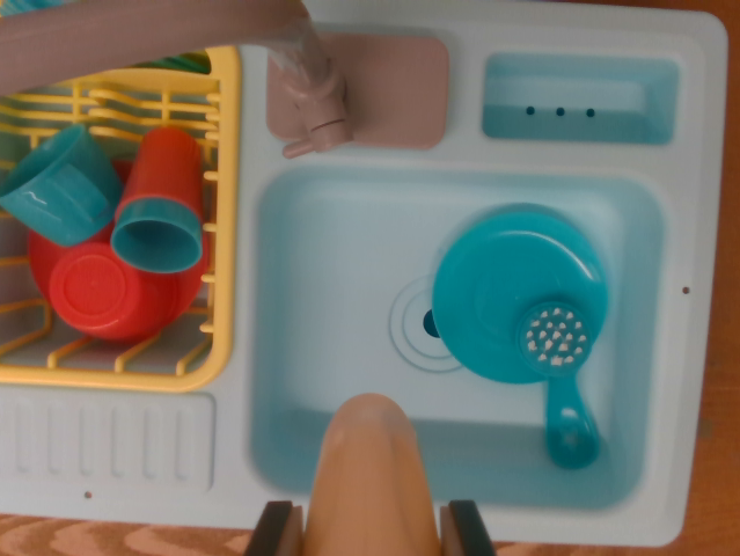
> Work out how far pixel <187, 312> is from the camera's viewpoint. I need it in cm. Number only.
40.6
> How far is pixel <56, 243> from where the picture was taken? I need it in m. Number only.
0.372
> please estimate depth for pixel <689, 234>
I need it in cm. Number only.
34.9
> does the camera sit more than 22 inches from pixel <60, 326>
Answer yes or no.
no
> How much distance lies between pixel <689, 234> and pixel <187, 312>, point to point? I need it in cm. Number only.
27.1
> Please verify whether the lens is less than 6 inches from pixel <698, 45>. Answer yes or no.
no
